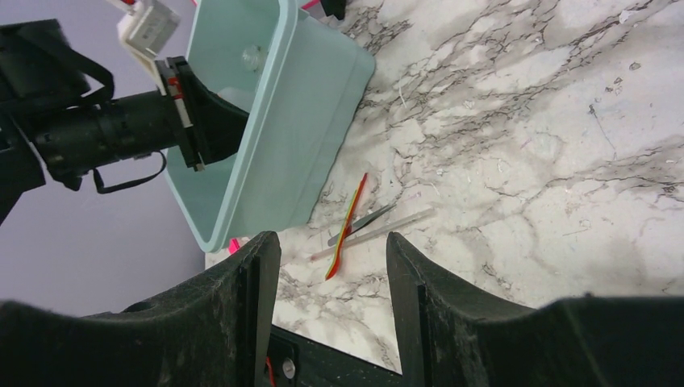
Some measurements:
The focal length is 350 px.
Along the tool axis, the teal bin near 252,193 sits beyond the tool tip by 0.161 m.
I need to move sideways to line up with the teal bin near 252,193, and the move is 0.092 m left.
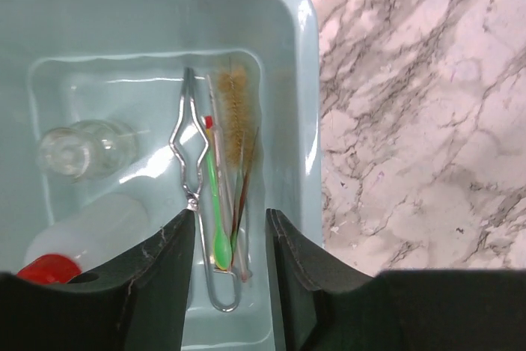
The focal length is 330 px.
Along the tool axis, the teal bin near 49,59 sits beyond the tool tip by 0.144 m.
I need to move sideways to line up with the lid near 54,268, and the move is 0.104 m left.
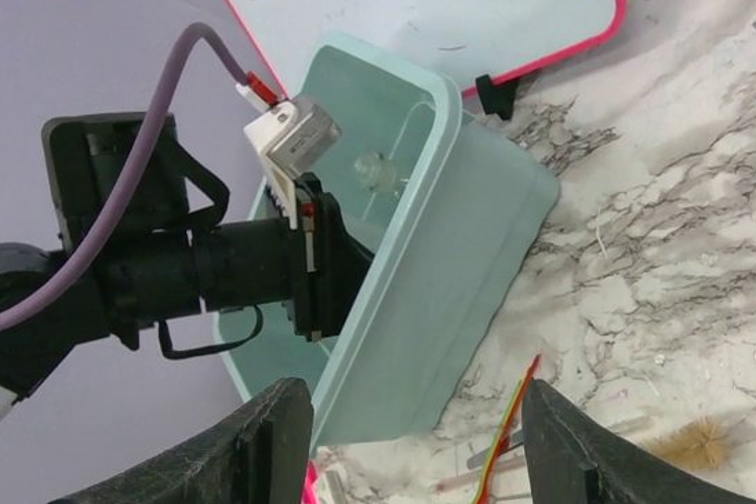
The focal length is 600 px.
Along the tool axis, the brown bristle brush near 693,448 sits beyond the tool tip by 0.087 m.
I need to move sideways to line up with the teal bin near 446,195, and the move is 0.013 m right.
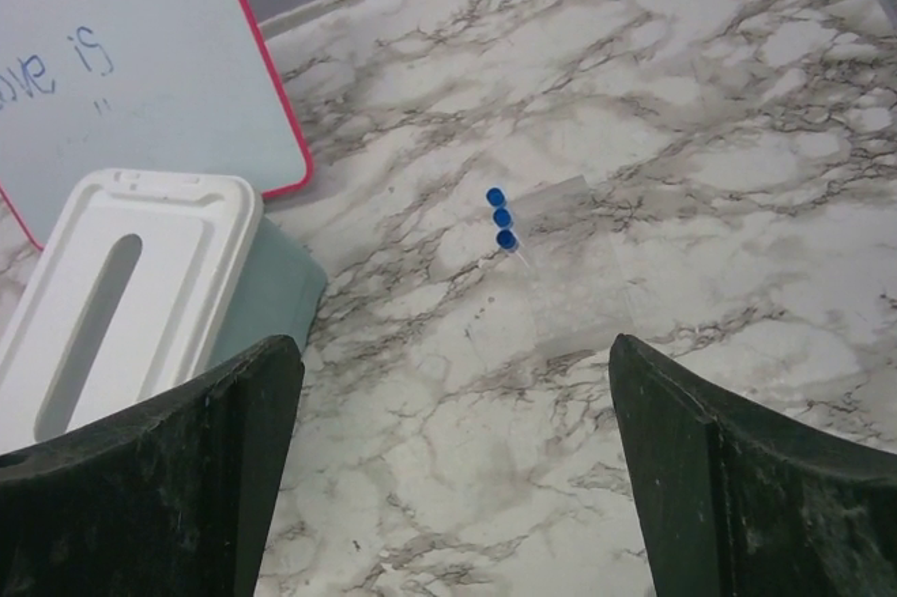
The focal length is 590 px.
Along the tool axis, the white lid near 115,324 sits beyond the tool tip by 0.175 m.
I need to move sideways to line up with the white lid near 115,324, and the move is 0.266 m left.
